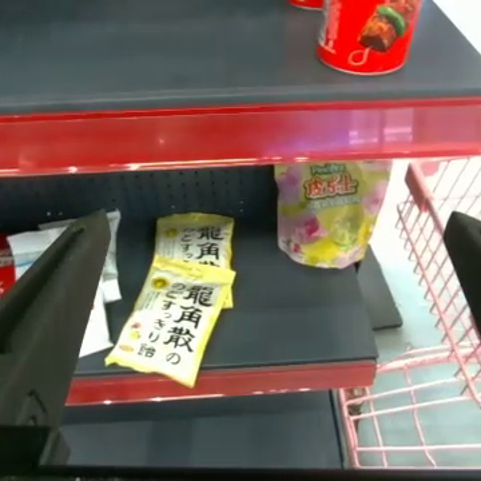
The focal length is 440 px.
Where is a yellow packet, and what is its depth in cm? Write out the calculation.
Position in the image: (183, 301)
Edges: (135, 304), (210, 333)
Apparent span = √((210 − 135)² + (333 − 304)²) = 80 px
Real span ≈ 12.0 cm
Distance = focal length × real span / apparent span = 440 × 12.0 / 80 = 66.0 cm
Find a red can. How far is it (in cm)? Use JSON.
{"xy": [366, 32], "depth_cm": 28.8}
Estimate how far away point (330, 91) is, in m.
0.294
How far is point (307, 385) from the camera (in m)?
0.627
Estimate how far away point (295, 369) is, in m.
0.610
